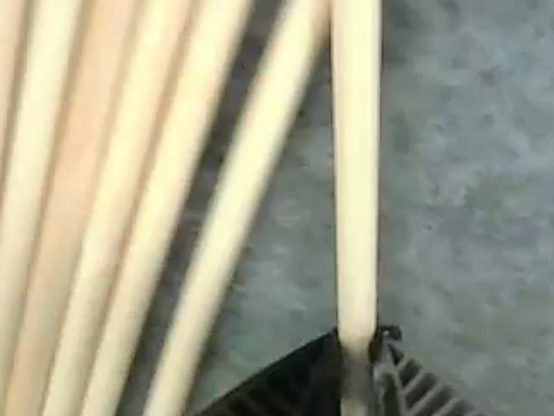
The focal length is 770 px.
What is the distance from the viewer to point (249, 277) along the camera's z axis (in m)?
0.13

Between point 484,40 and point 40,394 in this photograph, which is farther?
point 40,394

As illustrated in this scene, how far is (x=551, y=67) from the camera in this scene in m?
0.10

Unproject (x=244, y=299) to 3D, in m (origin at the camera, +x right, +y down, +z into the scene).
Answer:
(-0.005, 0.016, 0.133)

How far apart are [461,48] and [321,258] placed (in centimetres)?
4.6

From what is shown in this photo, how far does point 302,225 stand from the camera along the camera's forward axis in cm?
12.4

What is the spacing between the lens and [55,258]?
12.8 cm

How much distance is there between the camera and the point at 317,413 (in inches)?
4.61

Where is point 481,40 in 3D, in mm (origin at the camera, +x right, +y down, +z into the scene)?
(25, -21, 94)

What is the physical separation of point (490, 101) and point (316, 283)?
46mm

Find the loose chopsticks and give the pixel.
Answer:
[43, 169]

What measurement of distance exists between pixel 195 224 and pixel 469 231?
4.4 cm

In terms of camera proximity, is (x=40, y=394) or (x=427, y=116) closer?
(x=427, y=116)

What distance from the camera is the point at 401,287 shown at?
118mm

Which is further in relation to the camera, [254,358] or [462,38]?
[254,358]

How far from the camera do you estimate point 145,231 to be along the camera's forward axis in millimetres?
124

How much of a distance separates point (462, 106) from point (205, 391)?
7.5cm

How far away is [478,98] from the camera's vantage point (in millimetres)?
99
